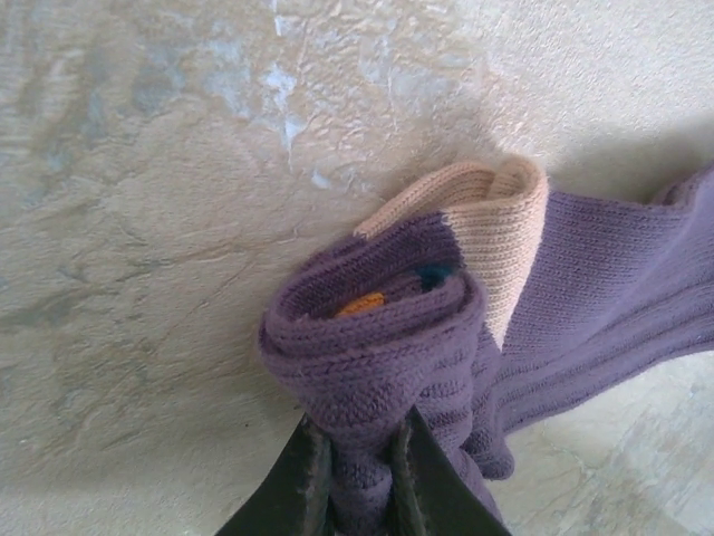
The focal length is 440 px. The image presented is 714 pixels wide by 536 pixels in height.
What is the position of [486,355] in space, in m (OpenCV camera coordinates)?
(0.034, 0.023, 0.109)

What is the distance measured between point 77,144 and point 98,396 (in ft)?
0.161

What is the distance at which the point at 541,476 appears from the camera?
0.181m

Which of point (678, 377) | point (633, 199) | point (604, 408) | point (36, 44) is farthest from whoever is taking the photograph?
point (678, 377)

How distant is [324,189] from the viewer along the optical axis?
0.092m

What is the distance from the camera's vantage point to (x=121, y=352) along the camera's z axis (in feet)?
0.279

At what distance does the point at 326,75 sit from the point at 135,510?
4.12 inches

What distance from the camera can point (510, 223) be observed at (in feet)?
0.302

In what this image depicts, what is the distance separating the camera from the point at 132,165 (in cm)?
7.5

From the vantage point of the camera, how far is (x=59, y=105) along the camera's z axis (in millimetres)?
67

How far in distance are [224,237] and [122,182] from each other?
0.067 ft

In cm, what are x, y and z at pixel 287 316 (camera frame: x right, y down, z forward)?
(-1.3, 1.0, 8.7)

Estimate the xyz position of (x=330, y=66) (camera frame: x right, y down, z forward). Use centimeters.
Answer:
(-0.4, -3.9, 8.4)

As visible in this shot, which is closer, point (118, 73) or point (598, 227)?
point (118, 73)

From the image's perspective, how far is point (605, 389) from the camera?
15.4 centimetres

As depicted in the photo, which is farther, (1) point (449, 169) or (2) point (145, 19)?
(1) point (449, 169)

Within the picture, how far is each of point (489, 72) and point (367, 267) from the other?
5.4cm

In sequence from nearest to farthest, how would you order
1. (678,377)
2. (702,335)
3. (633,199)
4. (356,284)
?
(356,284)
(633,199)
(702,335)
(678,377)

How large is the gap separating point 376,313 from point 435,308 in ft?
0.040

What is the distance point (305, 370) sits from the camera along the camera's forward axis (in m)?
0.072

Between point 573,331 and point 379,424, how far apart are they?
73 mm

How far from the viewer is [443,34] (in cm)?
9.2

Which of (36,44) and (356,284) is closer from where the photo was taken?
(36,44)
